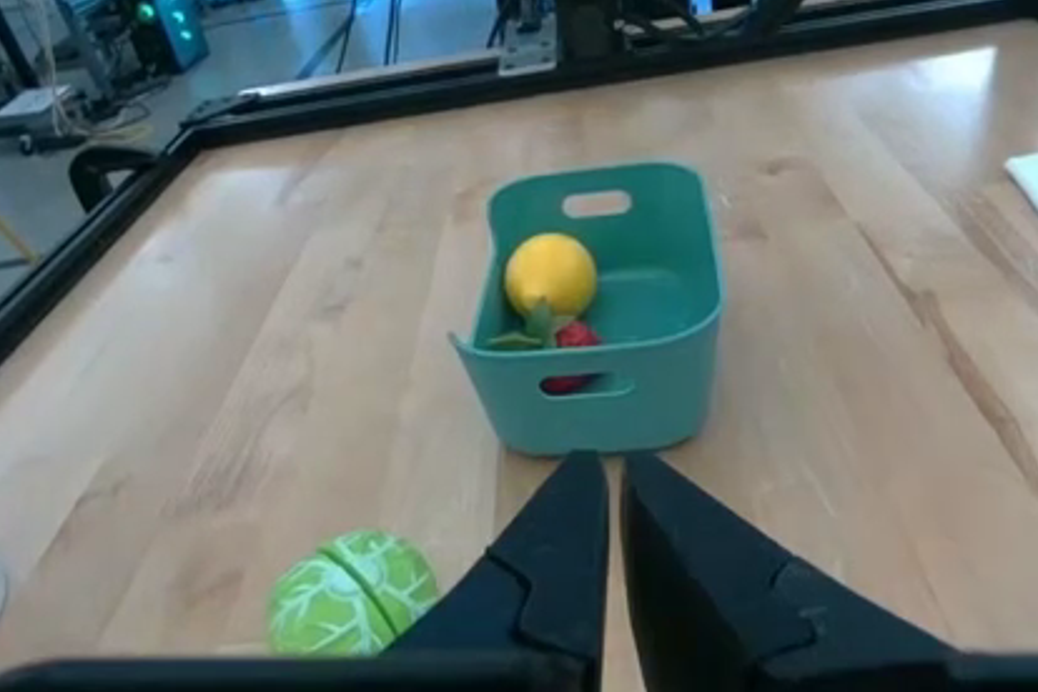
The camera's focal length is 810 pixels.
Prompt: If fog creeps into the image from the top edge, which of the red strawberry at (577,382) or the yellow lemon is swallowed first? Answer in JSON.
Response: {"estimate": "the yellow lemon"}

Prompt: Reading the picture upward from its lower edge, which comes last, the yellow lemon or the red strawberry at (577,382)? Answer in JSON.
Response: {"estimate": "the yellow lemon"}

